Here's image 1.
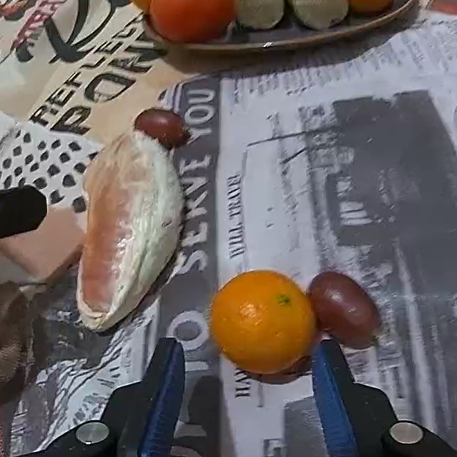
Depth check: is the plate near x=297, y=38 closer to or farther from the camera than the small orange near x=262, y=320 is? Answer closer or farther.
Farther.
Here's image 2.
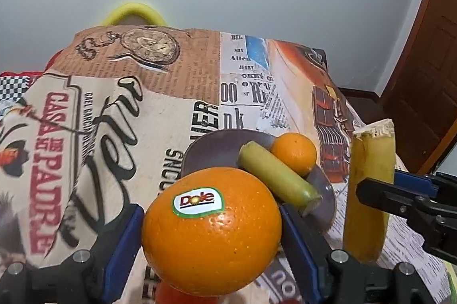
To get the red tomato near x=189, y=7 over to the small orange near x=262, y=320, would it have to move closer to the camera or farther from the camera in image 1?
Closer.
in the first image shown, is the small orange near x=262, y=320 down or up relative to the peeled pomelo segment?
Down.
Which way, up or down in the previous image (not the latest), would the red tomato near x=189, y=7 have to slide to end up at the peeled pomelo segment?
Down.
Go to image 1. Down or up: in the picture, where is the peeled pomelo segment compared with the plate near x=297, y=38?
Down.
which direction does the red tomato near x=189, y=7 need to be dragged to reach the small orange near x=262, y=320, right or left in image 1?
Right.
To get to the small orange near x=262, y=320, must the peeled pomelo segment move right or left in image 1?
Right.
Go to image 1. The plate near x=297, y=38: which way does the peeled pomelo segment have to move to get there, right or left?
Right.
